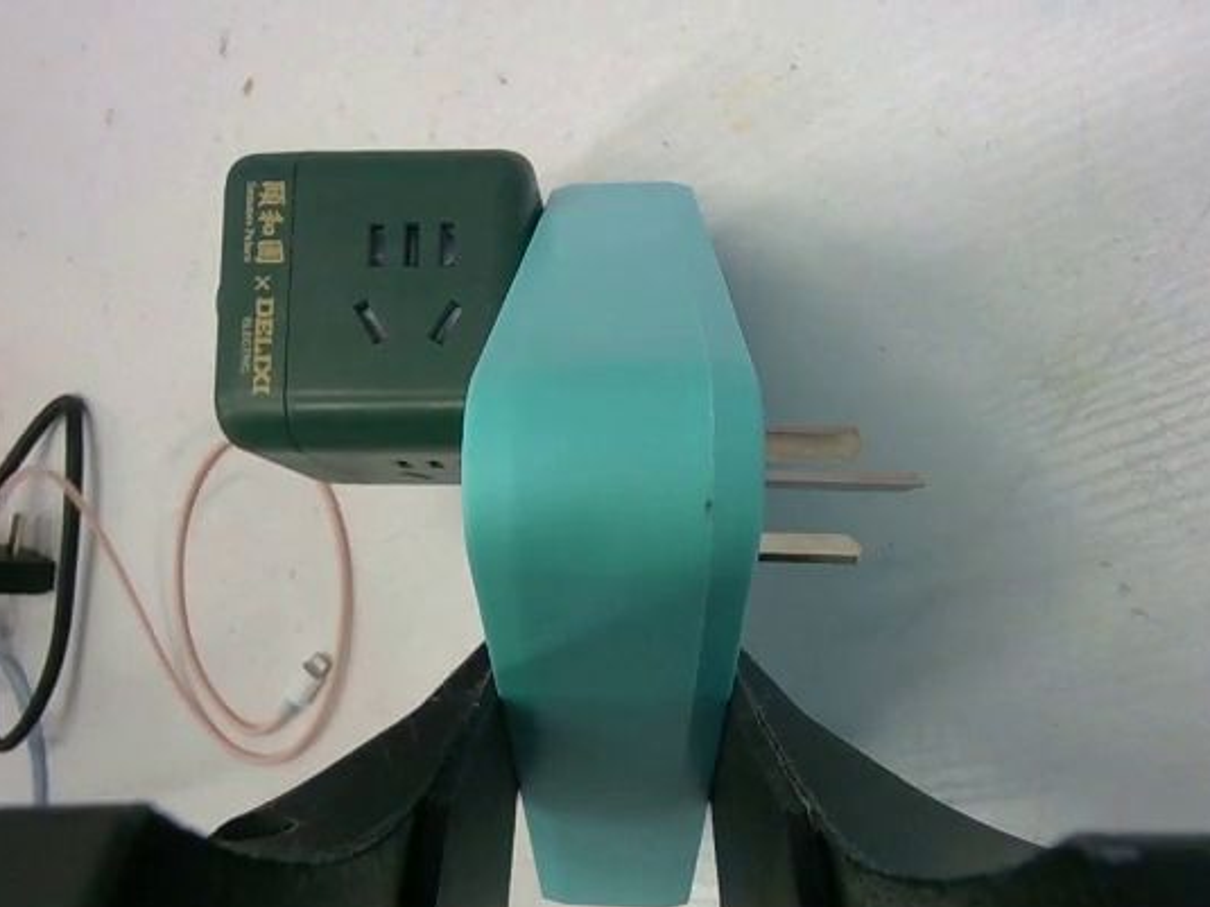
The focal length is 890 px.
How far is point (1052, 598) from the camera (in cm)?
17.0
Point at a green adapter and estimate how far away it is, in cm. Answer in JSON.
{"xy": [367, 270], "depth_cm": 15.4}
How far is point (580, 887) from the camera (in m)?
0.161
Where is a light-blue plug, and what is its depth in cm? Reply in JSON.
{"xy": [614, 453], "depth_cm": 9.4}
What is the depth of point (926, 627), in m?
0.184
